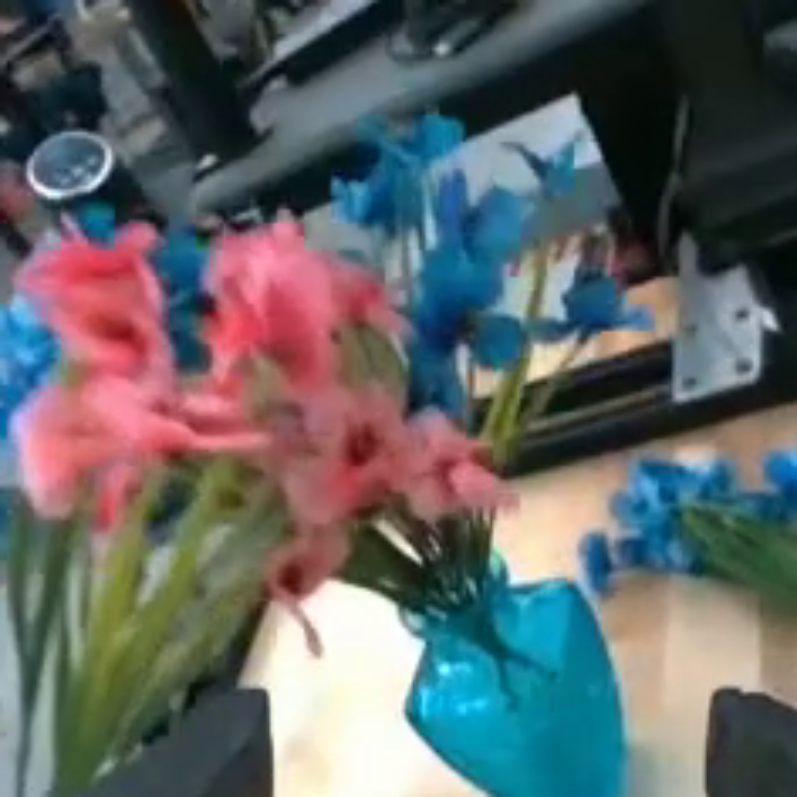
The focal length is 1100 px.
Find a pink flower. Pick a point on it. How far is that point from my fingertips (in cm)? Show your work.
Where the fingertips would meet: at (496, 735), depth ≈ 11.0 cm
Pink flower: at (89, 281), depth ≈ 24.9 cm
Forward = object depth - fingertip depth = 24.9 - 11.0 = 13.9 cm
Right of the fingertips ≈ -8.0 cm
Down from the fingertips ≈ -7.9 cm
Straight-line distance = √(forward² + right² + down²) = √(13.9² + (-8.0)² + (-7.9)²) = 17.9 cm
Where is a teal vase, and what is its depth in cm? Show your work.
Pixel: (515, 714)
Edge pixels: (410, 695), (619, 695)
Size in pixels = 619 - 410 = 209 px
Actual size ≈ 9.0 cm
Distance = focal length · actual size / size in pixels = 1100 · 9.0 / 209 = 47.4 cm
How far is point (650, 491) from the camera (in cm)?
52.6
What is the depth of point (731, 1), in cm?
47.6
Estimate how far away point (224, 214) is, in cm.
98.3
